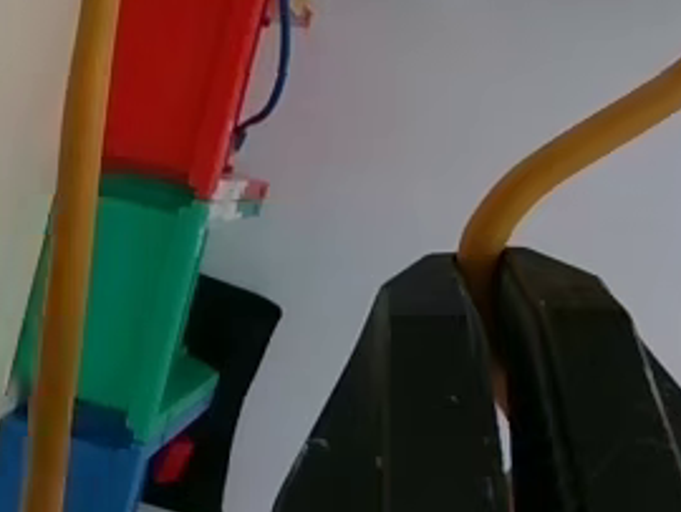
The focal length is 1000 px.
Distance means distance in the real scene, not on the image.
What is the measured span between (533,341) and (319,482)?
0.020m

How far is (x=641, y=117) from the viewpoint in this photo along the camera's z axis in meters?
0.095

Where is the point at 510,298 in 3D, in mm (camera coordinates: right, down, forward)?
(15, 4, 85)

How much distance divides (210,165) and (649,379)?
17.61 inches

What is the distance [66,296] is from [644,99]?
61mm

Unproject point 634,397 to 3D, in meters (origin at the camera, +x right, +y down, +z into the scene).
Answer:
(0.021, 0.010, 0.070)

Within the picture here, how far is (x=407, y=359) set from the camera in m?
0.074

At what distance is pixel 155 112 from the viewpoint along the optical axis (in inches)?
20.11

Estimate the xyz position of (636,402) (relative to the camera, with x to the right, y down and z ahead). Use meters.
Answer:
(0.021, 0.010, 0.070)

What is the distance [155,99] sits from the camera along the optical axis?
51.1cm

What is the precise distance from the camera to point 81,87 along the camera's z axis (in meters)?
0.100

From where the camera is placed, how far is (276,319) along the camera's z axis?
0.727 meters

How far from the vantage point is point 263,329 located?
28.47 inches

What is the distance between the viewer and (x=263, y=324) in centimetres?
72.3

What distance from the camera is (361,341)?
0.263ft
